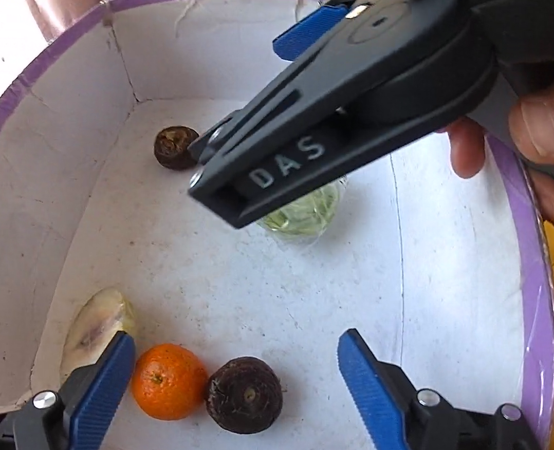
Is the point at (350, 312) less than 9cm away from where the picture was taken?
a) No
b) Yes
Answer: a) No
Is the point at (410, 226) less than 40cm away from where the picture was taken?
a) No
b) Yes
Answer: b) Yes
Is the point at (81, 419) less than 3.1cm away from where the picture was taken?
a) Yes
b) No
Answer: b) No
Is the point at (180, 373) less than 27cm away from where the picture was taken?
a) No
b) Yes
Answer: b) Yes
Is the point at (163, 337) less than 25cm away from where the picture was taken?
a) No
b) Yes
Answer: b) Yes
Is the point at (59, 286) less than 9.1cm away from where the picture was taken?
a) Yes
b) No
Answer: b) No
